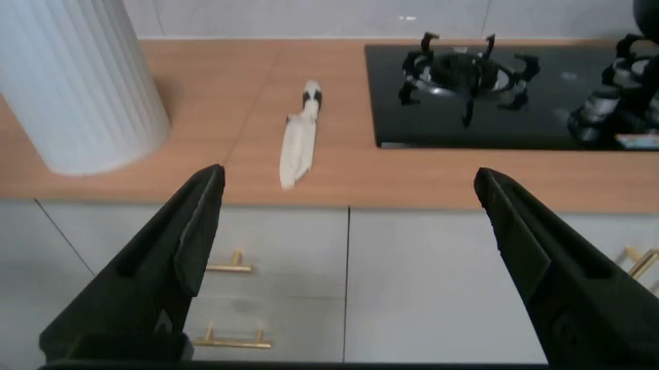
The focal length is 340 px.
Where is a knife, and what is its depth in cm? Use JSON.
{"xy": [296, 159], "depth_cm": 40.7}
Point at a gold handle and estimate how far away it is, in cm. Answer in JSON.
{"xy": [234, 267], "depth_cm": 49.9}
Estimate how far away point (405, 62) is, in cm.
63.5
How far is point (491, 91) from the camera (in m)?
0.557
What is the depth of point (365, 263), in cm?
50.8
